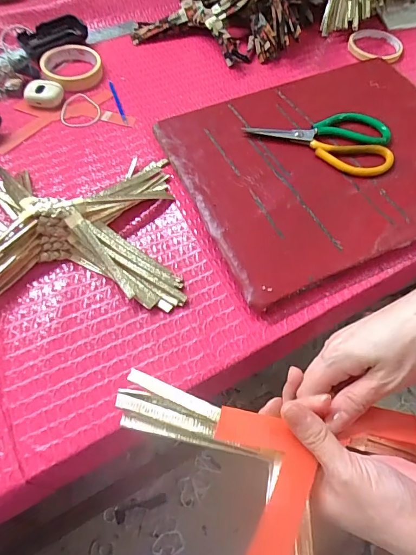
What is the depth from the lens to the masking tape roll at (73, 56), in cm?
60.5
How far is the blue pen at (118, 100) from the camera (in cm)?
58.2
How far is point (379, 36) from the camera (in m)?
0.65
